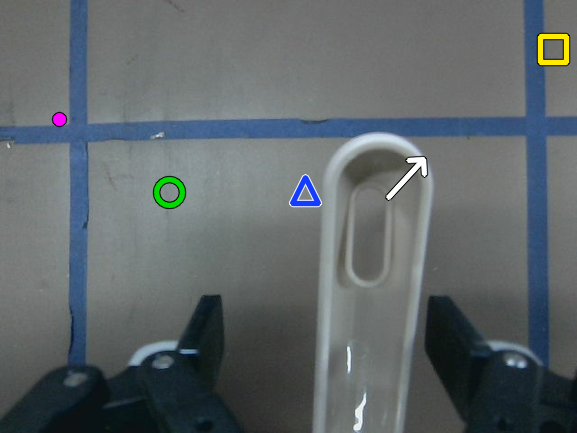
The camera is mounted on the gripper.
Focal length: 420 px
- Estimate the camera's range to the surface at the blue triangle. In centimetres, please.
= 22.0
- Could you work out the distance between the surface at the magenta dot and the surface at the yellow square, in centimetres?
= 26.3
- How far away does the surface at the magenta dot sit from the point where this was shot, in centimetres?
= 23.2
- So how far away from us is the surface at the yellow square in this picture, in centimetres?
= 21.2
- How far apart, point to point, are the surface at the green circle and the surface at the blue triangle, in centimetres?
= 7.3
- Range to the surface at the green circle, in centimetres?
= 22.6
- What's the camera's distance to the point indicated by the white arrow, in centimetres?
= 21.1
